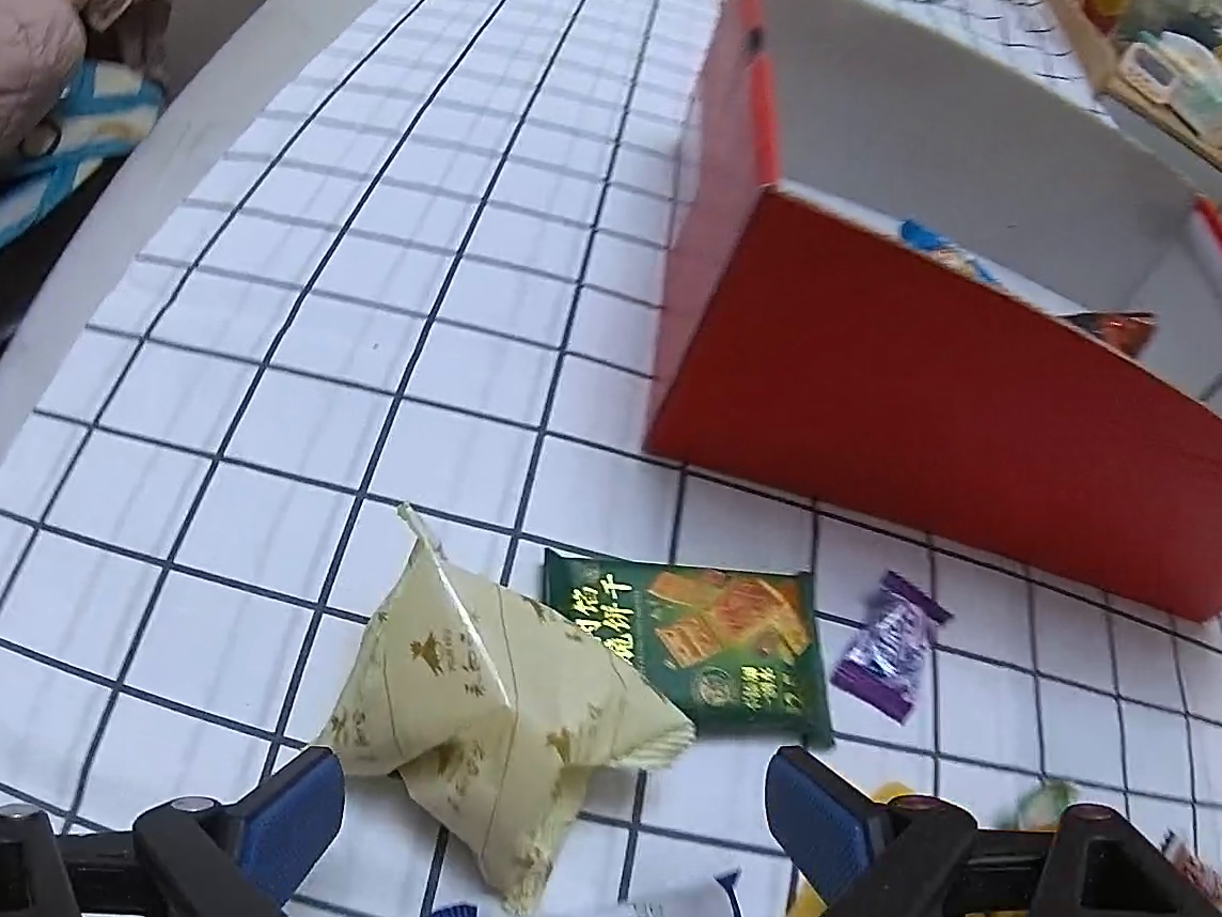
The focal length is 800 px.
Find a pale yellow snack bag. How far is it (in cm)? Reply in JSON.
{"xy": [478, 693], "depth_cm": 16.1}
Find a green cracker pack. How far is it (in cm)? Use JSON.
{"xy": [726, 644], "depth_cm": 21.6}
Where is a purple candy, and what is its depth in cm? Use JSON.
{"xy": [881, 664], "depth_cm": 22.8}
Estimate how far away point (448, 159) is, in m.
0.317
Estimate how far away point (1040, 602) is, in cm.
26.2
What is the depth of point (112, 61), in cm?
76.3
